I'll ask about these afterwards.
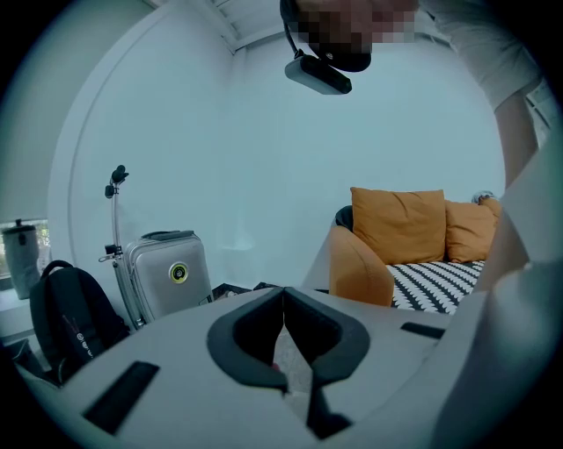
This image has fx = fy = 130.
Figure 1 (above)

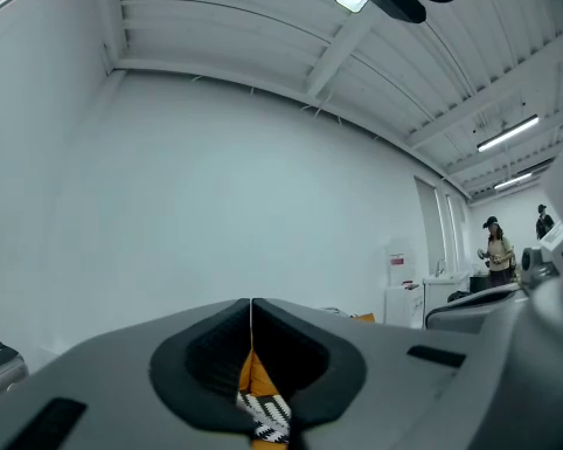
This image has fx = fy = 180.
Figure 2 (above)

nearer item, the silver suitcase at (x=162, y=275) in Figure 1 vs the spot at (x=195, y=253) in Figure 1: the silver suitcase at (x=162, y=275) in Figure 1
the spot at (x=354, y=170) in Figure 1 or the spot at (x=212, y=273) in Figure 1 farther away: the spot at (x=212, y=273) in Figure 1
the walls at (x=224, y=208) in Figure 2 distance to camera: 115.5 centimeters
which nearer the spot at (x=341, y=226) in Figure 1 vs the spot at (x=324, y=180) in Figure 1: the spot at (x=341, y=226) in Figure 1
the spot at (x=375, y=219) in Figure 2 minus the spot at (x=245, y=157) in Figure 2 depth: 55.6 centimeters
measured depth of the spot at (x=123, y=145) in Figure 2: 87.6 centimeters
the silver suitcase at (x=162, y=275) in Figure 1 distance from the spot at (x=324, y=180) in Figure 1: 91.3 centimeters
